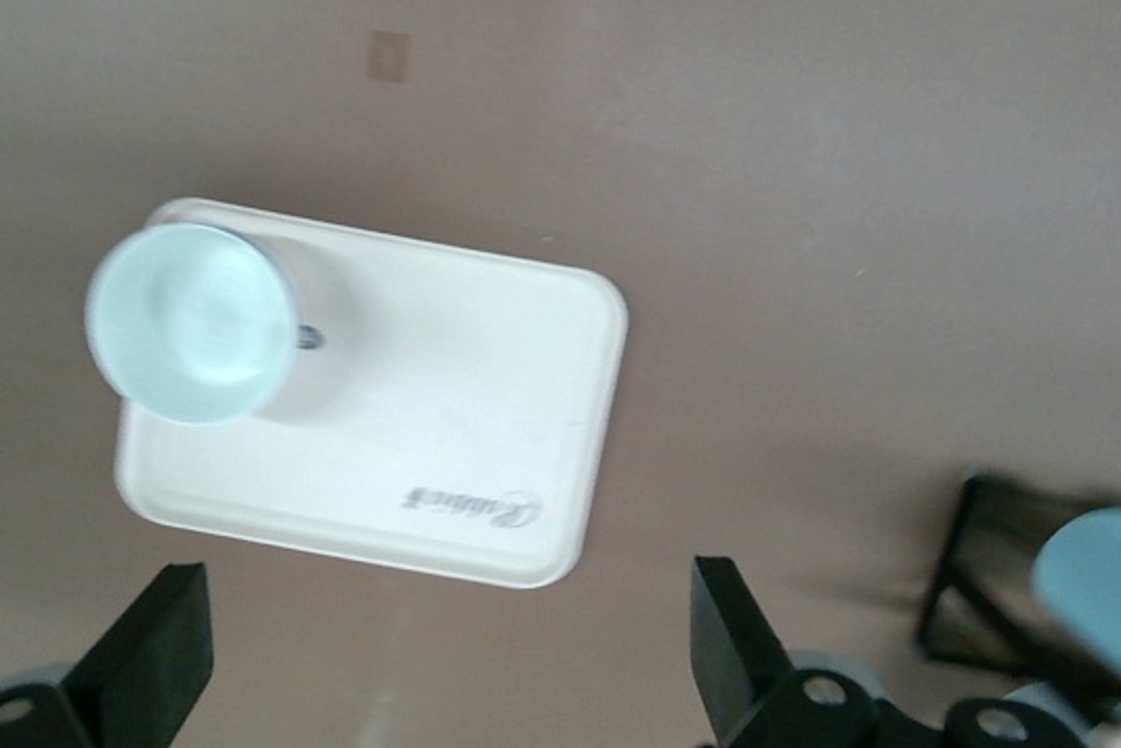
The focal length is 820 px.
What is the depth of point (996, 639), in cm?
54.8
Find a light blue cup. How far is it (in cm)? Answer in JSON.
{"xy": [189, 309], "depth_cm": 50.4}
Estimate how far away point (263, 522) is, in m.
0.543
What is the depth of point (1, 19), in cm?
49.3
